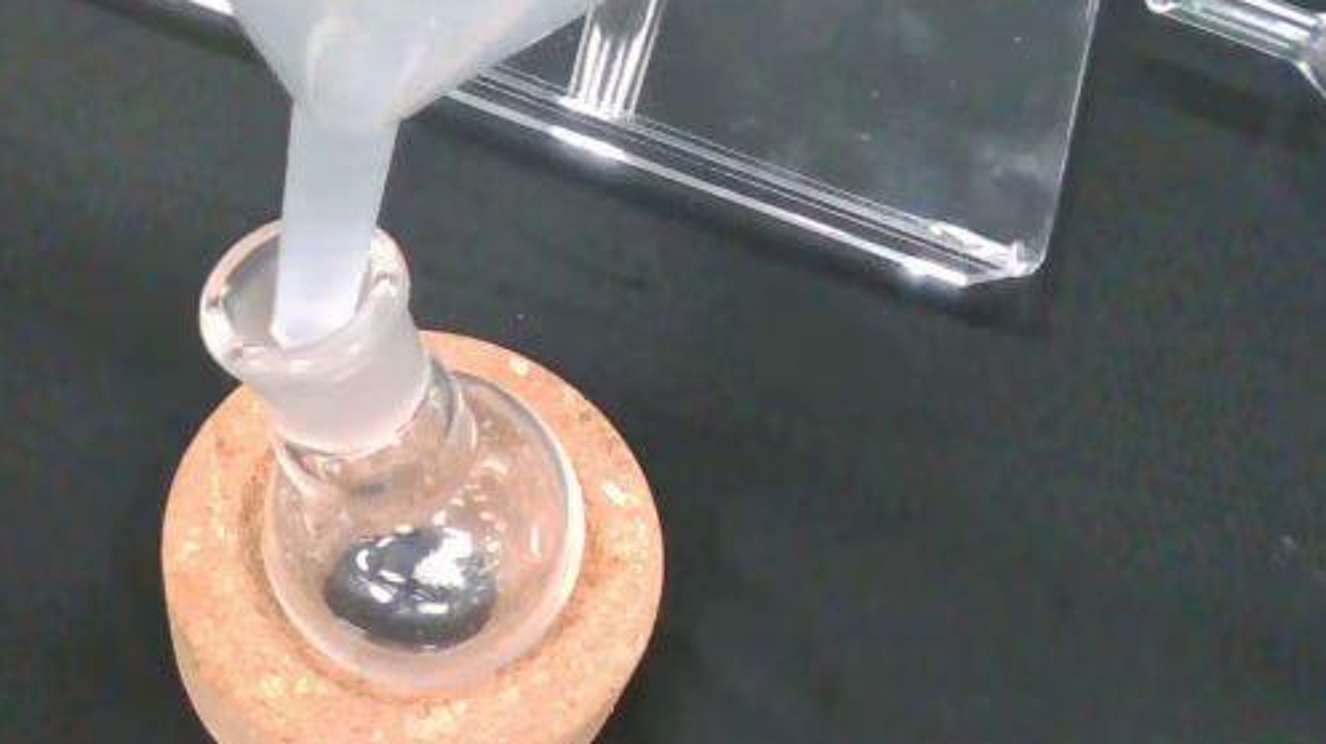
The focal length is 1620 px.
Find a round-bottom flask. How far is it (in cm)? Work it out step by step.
Location: (420, 508)
Edges: (270, 481), (530, 411)
Span in pixels = sqrt((530 - 270)^2 + (481 - 411)^2) = 269 px
True span ≈ 4.1 cm
Distance = focal length * true span / span in pixels = 1620 * 4.1 / 269 = 24.7 cm
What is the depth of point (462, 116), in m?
0.328
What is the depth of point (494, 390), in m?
0.254
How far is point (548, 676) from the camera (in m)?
0.249
